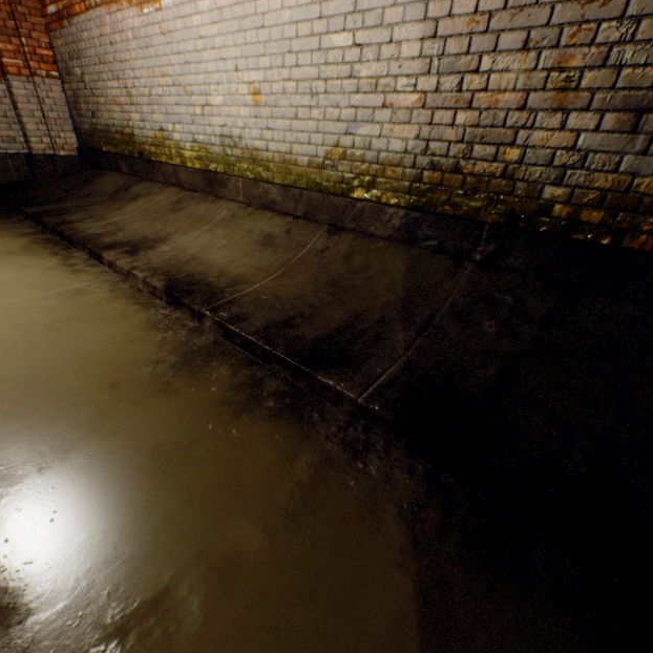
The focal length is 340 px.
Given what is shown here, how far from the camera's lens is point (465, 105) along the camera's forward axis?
2.10 metres

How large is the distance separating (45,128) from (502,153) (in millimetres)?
7134

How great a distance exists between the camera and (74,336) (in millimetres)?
2071

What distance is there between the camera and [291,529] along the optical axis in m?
1.15

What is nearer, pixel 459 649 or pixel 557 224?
pixel 459 649

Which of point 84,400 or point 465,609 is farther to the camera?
point 84,400

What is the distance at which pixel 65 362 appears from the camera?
6.06ft

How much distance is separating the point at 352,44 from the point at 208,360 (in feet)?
7.99

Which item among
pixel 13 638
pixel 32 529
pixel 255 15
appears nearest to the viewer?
pixel 13 638

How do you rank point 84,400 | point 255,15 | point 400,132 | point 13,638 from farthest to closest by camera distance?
point 255,15, point 400,132, point 84,400, point 13,638

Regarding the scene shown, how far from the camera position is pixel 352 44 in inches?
94.5

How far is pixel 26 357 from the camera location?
187cm

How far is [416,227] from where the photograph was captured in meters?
2.49

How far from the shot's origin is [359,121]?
8.45 feet

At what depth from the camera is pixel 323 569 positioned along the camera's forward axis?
1.05 metres

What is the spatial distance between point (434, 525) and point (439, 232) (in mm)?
1875

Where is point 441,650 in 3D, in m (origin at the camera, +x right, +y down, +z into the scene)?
(0.31, 0.86, 0.90)

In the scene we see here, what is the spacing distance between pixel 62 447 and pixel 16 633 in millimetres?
640

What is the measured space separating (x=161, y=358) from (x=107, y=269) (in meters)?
1.65

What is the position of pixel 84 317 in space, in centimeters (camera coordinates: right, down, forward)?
(-164, -6, 227)

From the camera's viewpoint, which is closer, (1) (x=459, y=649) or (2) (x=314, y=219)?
(1) (x=459, y=649)

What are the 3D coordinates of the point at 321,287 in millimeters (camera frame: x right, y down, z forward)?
(-34, -287, 2431)

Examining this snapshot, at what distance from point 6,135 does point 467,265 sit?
7.48 meters
